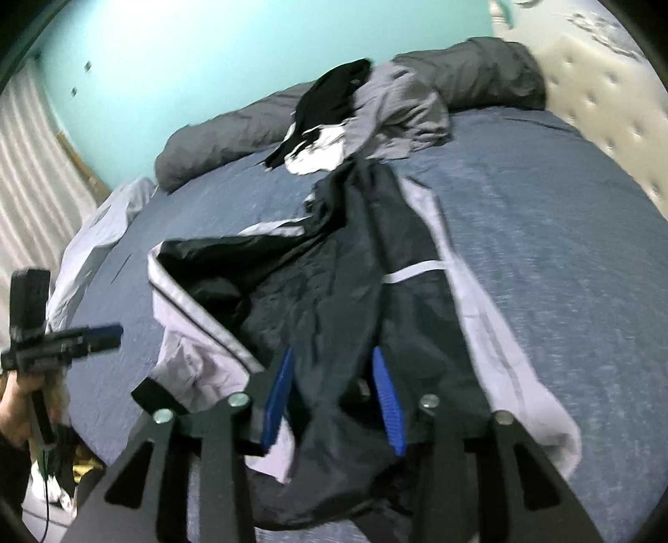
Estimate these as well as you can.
What's the depth of the point at (522, 151) in this frame? Roughly is fine.
=> 441 mm.
For this image, determine the depth of the point at (533, 189). Roughly is fine.
=> 367 mm.
From the camera, how far is the point at (455, 242)? Roughly is fine.
=> 368 mm.
How much farther from the viewer is the point at (220, 85) than the point at (131, 355)? Roughly is fine.
=> 432 mm.
Give me the depth of the jacket at (334, 293). Roughly is fine.
=> 362 mm.
What distance separates the point at (307, 270) from the camera? Roughly is fine.
=> 426 mm.
the depth at the point at (515, 134)? Roughly is fine.
=> 485 mm.
